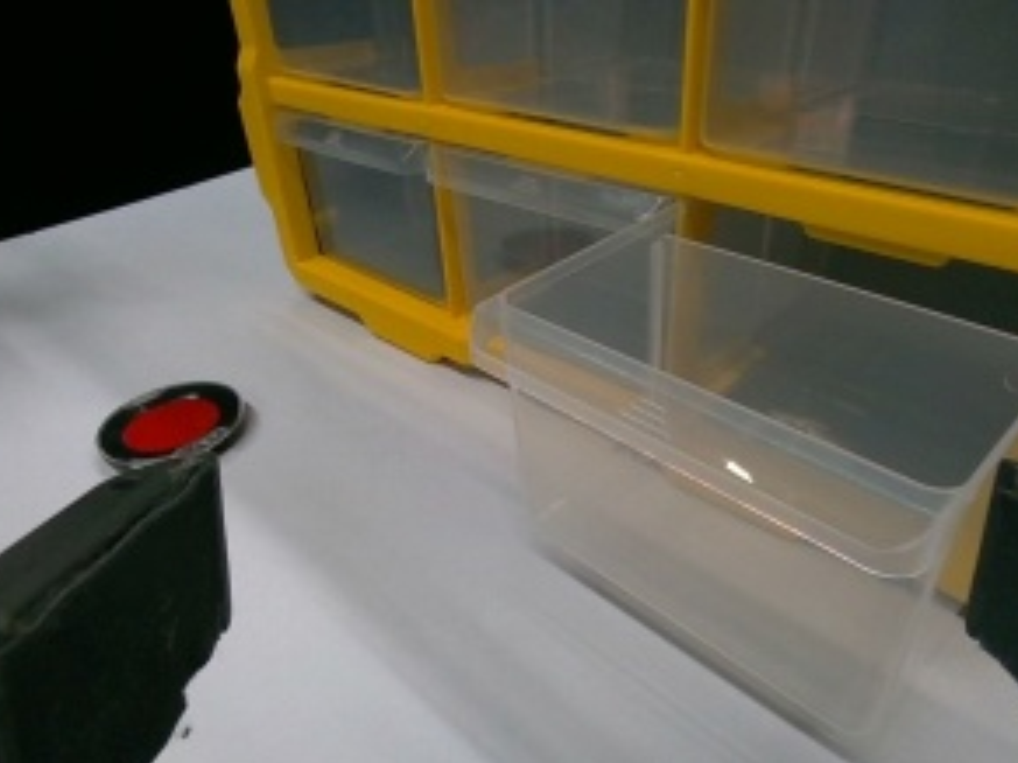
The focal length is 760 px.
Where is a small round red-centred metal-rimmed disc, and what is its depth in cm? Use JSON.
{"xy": [180, 421], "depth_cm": 33.4}
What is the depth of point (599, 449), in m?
0.198
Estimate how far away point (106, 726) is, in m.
0.067
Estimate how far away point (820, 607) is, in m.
0.168
